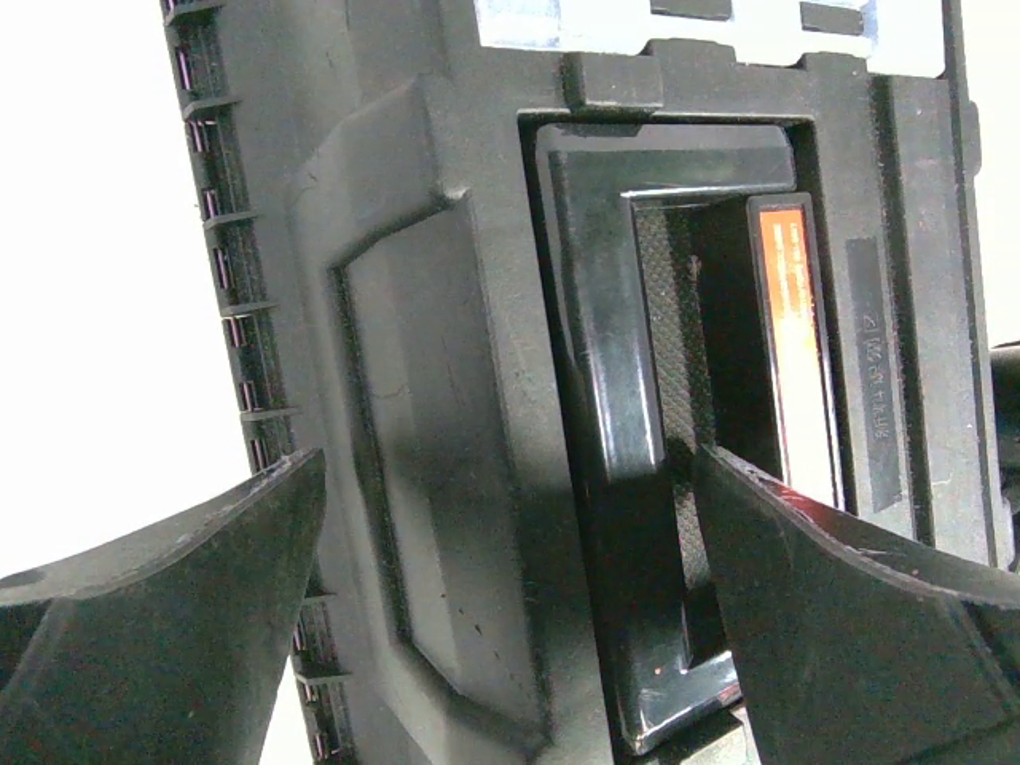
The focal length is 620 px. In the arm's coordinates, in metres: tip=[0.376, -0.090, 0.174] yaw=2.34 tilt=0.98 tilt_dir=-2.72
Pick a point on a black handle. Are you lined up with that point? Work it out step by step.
Black handle: pixel (606, 399)
Where the gripper would land if lowered vertically: (507, 461)
Gap right in the picture ≈ 0.008 m
Gap up in the picture ≈ 0.016 m
Picture right, in the arm's axes = (cos(yaw), sin(yaw)) = (cos(2.34), sin(2.34)) = (-0.696, 0.718)
Picture up, in the arm's axes = (-sin(yaw), cos(yaw)) = (-0.718, -0.696)
Move = gap right · picture right + gap up · picture up = 0.008 · (-0.696, 0.718) + 0.016 · (-0.718, -0.696) = (-0.017, -0.005) m
Goal = tip + move = (0.376, -0.090) + (-0.017, -0.005) = (0.359, -0.095) m
Distance to move = √((-0.017)² + (-0.005)²) = 0.018 m
Lined up (within 0.02 m)? 0.018 < 0.02, so yes
